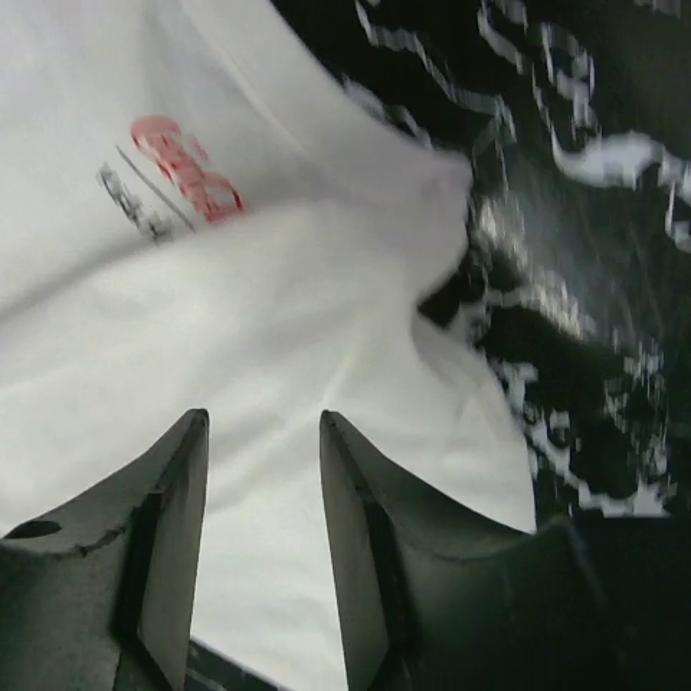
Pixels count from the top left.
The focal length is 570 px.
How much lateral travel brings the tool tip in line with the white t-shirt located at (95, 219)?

Something like 8.0 cm left.

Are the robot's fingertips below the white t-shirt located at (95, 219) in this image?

Yes.

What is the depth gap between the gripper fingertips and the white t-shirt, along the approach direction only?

14.0 cm ahead.

